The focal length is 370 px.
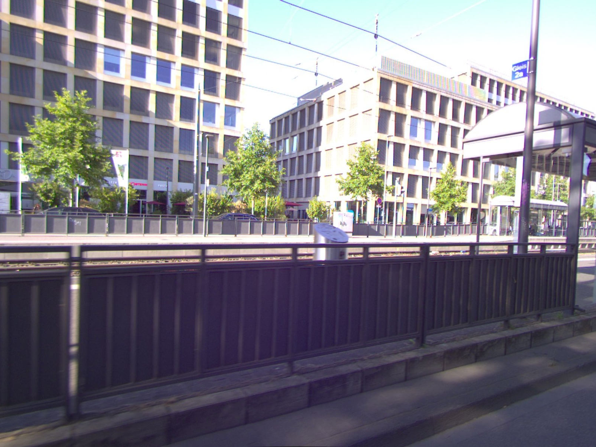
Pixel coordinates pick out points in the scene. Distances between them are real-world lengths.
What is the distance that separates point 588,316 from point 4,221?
1743 cm

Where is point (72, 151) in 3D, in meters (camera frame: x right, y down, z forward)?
(-13.97, -4.32, 22.86)

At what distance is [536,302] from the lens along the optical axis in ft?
15.2

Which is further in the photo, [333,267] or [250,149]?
[250,149]

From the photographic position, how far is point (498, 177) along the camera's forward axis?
50.7 metres

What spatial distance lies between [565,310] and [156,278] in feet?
19.0

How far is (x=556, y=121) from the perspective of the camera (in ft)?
16.8

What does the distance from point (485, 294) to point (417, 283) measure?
3.79 feet

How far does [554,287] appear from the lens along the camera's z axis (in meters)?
4.76

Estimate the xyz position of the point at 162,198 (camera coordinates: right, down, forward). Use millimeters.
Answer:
(-17629, -3126, 47669)

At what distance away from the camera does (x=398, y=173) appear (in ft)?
159

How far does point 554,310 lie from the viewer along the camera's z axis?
4.87m

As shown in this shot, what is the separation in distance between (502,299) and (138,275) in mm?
5049

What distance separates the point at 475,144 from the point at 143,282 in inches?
225

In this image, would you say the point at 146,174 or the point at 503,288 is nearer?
the point at 503,288

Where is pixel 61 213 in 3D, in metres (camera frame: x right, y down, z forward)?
(-9.45, -0.40, 14.71)

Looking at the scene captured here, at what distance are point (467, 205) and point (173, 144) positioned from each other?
42.8m

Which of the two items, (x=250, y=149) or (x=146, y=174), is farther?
(x=146, y=174)

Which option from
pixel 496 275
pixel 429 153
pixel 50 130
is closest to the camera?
pixel 496 275

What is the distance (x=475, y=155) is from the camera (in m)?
6.51

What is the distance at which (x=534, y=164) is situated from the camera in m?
7.74

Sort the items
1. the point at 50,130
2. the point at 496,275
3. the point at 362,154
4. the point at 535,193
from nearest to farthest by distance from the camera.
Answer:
the point at 496,275 < the point at 50,130 < the point at 362,154 < the point at 535,193

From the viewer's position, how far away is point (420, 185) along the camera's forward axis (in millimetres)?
50785
